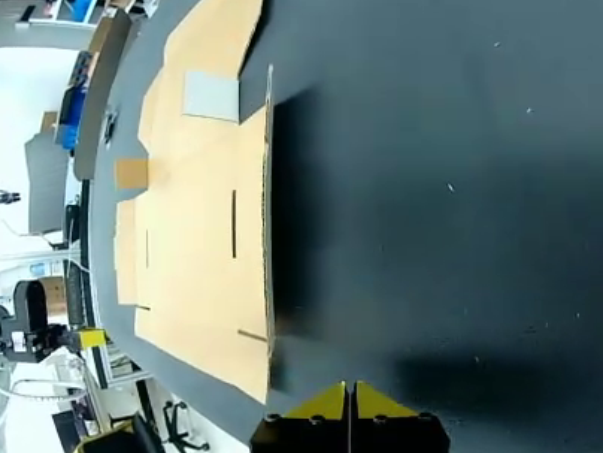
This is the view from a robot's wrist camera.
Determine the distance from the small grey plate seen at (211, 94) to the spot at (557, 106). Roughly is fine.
20 centimeters
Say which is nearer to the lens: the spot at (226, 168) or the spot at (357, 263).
the spot at (357, 263)
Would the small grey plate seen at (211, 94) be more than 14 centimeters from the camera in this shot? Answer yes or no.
yes
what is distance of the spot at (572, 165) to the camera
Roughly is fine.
8 centimeters
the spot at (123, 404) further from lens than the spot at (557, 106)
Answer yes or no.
yes
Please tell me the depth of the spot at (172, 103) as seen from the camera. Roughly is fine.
31 centimeters
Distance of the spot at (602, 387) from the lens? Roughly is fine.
6 centimeters
